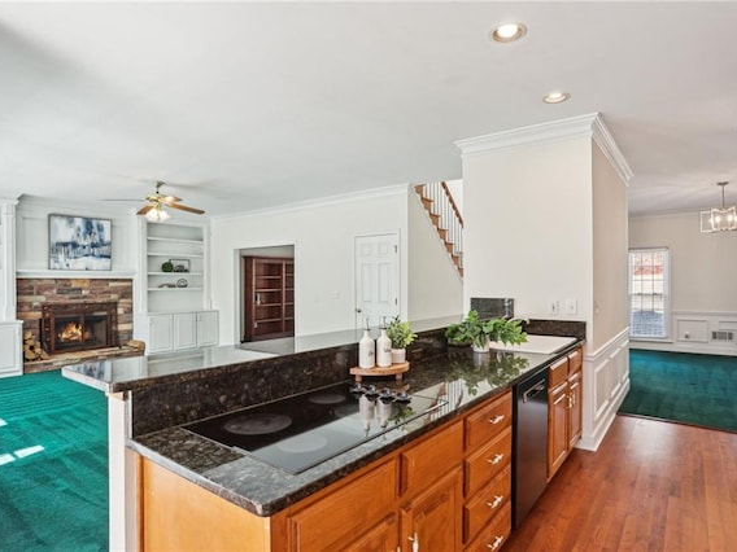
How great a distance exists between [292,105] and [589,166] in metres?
2.31

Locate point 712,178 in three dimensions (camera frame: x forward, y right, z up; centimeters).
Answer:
(512, 425, 121)

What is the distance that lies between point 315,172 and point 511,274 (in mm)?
2645

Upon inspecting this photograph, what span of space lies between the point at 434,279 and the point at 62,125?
14.9ft

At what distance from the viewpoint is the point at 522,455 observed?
2.22 meters

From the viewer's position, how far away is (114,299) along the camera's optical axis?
7.77m

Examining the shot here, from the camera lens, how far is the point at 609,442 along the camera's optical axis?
139 inches

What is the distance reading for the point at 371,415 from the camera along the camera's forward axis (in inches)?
63.7

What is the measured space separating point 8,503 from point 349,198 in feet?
16.1

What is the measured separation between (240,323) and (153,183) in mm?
3735

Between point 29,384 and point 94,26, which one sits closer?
point 94,26

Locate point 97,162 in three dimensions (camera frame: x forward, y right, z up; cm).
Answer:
(466, -284, 120)

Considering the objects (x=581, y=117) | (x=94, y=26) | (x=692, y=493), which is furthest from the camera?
(x=581, y=117)

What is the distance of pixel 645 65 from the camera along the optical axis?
7.94 feet

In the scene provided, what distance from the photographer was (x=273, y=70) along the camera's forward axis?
2.59m

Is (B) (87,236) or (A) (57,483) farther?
(B) (87,236)

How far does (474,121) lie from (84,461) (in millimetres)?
3896

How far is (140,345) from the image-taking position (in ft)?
25.3

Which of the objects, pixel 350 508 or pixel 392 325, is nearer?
pixel 350 508

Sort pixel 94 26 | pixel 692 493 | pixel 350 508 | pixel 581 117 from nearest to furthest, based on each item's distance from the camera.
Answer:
1. pixel 350 508
2. pixel 94 26
3. pixel 692 493
4. pixel 581 117

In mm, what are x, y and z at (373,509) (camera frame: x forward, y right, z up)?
(1286, 15, -699)

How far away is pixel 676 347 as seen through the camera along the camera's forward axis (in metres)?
7.63

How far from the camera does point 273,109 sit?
320cm
